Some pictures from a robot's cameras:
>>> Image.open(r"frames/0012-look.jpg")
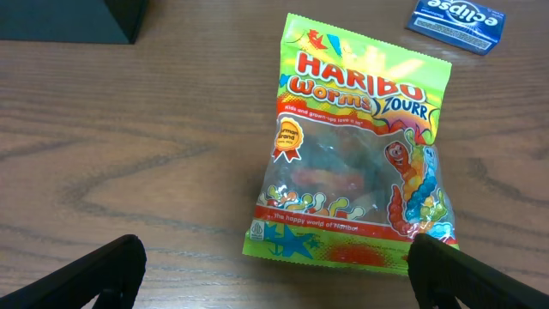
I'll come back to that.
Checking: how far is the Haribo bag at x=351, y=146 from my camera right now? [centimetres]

19.2 cm

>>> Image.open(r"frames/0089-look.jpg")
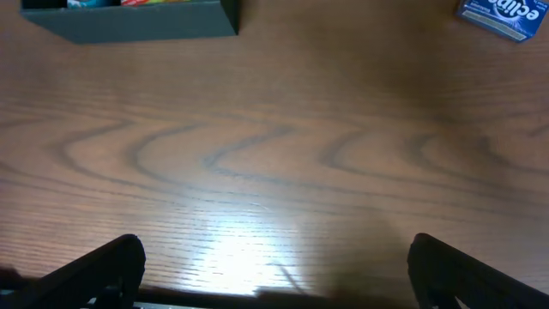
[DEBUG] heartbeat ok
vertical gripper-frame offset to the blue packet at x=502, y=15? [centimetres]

8.2 cm up

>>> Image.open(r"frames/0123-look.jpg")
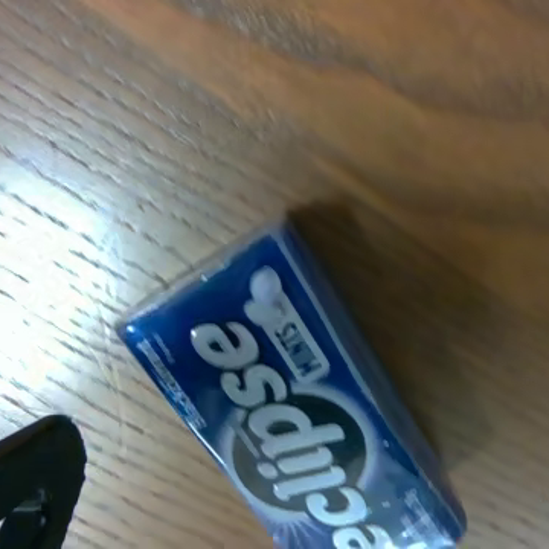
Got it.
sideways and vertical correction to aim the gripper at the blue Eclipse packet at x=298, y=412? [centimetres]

0.4 cm to the left, then 0.7 cm up

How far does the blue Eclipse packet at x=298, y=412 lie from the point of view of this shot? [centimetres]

9.5 cm

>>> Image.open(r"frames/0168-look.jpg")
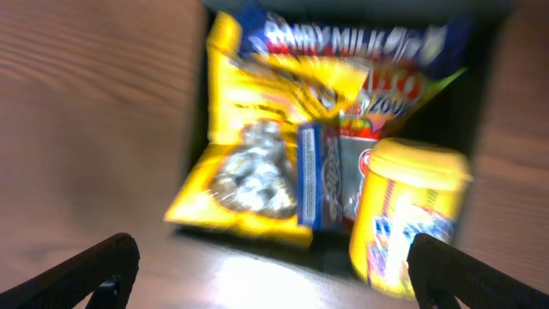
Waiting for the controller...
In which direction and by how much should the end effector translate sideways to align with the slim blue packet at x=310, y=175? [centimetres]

2.8 cm to the right

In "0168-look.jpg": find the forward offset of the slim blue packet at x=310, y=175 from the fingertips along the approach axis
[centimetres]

10.7 cm

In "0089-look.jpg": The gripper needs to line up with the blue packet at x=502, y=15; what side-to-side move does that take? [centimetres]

23.6 cm to the right

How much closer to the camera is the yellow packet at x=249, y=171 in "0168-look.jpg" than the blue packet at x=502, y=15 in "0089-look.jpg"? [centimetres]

7.8 cm

